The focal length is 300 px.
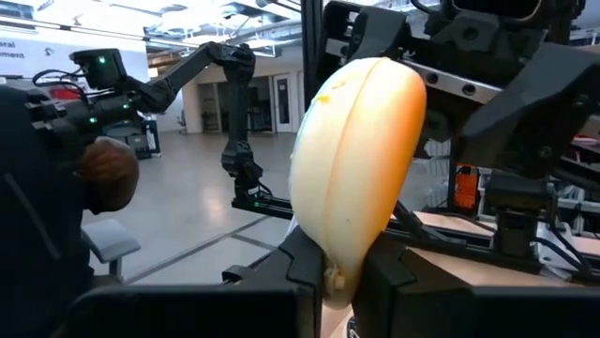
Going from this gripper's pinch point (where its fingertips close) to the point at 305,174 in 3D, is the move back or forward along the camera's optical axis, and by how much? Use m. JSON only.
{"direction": "back", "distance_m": 0.027}

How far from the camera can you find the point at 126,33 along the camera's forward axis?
12.885 feet

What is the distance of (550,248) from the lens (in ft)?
1.52

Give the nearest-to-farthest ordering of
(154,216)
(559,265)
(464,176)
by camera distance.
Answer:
(559,265) < (464,176) < (154,216)

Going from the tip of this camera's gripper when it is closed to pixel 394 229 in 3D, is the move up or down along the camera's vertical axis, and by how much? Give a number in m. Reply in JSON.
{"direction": "down", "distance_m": 0.098}

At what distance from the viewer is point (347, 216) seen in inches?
3.05

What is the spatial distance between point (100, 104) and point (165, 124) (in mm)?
5037

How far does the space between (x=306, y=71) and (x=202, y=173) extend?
4.29m

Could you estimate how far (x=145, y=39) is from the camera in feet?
13.81

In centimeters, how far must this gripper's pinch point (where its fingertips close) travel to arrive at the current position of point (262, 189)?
73.3

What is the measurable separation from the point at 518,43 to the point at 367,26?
0.275 ft

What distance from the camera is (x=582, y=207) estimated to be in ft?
5.62

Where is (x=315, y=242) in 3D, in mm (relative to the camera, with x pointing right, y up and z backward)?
(4, -19, -79)

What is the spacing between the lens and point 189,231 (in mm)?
2752

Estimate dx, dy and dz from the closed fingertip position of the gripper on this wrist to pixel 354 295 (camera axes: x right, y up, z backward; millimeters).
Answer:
(4, -16, 25)

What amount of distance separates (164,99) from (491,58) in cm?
52.7

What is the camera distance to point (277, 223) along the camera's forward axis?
286.9cm

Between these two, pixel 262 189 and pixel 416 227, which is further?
pixel 262 189

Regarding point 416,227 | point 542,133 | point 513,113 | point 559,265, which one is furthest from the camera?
point 416,227

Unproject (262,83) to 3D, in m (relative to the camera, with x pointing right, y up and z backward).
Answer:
(-0.647, 1.449, -5.020)

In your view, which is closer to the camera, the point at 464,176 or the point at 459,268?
the point at 459,268

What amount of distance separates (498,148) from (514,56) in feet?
0.23

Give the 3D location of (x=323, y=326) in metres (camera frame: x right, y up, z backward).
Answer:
(0.029, -0.196, -0.379)

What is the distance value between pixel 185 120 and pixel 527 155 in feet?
17.43

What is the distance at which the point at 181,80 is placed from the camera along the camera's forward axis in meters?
0.60

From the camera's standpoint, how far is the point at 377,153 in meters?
0.08

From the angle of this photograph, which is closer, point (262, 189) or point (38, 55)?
point (262, 189)
